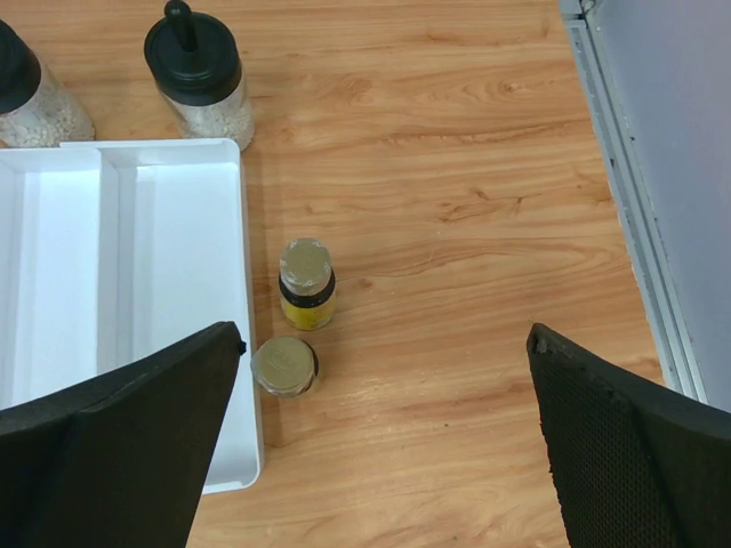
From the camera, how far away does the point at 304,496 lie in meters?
0.388

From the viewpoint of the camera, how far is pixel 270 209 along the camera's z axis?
1.440ft

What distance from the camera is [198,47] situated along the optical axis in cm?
34.3

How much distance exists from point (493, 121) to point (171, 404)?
0.446 meters

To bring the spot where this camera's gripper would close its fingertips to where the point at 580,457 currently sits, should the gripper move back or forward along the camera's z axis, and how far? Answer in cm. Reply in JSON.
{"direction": "back", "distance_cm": 4.8}

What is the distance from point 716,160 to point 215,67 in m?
0.443

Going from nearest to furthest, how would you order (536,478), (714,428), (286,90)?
(714,428), (536,478), (286,90)

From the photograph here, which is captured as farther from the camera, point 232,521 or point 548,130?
point 548,130

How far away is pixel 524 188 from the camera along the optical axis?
1.535ft

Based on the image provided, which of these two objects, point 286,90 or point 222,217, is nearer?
point 222,217

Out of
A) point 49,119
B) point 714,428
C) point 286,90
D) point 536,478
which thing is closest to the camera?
point 714,428

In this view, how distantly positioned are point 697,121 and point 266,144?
41.2 cm

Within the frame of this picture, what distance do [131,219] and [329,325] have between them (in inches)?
7.38

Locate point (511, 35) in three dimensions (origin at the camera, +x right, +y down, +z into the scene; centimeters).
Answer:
(15.5, -25.3, 50.8)

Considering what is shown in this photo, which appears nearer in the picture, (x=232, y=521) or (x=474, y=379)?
(x=232, y=521)

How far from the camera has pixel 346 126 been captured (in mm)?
465

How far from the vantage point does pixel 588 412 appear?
0.095 metres

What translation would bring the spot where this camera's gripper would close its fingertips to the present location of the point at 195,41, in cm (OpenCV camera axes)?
(-11.8, -17.6, 18.8)

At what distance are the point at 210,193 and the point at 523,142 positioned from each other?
0.990ft

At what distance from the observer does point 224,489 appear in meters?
0.346

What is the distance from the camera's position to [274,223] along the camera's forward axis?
43.7 centimetres

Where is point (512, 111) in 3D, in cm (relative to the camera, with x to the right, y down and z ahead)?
(14.9, -16.5, 48.7)

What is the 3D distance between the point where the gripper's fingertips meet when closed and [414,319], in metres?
0.283

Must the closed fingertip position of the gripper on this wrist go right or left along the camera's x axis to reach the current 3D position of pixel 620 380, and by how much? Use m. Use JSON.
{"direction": "right", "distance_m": 0.046}

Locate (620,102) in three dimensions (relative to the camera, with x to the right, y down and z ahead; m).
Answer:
(0.297, -0.200, 0.548)

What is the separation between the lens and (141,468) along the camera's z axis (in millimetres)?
100

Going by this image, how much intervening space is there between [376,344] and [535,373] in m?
0.287
